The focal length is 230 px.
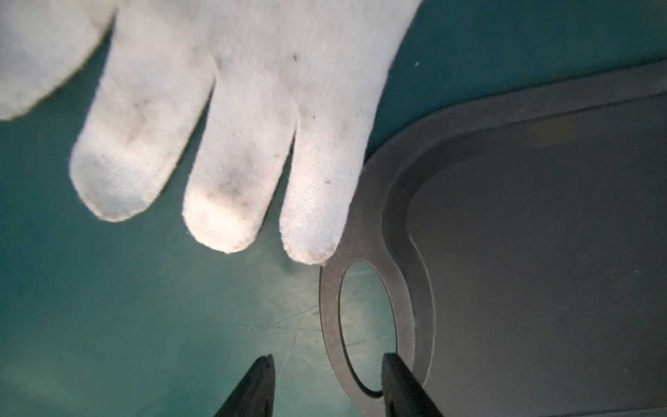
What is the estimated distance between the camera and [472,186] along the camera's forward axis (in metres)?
0.097

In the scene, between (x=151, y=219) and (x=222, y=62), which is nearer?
(x=222, y=62)

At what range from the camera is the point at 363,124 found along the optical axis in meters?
0.085

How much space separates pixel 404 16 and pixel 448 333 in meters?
0.141

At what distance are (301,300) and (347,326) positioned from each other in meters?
0.031

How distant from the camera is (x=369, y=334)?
0.442 ft

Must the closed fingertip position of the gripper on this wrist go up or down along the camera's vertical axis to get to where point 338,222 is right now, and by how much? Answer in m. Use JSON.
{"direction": "up", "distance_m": 0.049}

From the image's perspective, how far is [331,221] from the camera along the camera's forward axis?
0.096m

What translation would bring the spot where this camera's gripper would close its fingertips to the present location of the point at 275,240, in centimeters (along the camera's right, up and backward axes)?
(-2.6, 4.1, -1.5)

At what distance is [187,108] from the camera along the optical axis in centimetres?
8.3

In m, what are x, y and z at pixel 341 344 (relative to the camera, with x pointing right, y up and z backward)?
(0.007, -0.068, -0.137)

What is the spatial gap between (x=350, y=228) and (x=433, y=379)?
0.116m

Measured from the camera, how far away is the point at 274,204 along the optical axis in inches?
4.05

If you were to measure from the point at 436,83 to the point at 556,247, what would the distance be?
92mm

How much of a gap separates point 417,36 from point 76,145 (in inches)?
5.03

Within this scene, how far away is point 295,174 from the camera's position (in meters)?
0.093

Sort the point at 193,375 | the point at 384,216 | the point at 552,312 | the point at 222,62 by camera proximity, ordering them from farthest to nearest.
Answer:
1. the point at 193,375
2. the point at 552,312
3. the point at 384,216
4. the point at 222,62

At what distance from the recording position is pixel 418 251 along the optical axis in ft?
0.363

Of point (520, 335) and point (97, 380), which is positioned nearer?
point (520, 335)

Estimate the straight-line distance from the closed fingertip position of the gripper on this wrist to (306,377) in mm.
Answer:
73

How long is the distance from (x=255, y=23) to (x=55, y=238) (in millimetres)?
133

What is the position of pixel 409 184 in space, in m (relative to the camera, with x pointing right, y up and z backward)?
(0.033, 0.014, -0.097)

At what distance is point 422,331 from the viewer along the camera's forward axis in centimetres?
13.2

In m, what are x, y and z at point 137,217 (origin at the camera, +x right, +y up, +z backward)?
(-0.088, 0.002, -0.106)

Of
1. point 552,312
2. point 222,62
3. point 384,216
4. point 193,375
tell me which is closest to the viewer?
point 222,62

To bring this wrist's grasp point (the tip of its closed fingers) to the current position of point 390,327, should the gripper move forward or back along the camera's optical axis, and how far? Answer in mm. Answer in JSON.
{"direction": "forward", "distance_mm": 37}
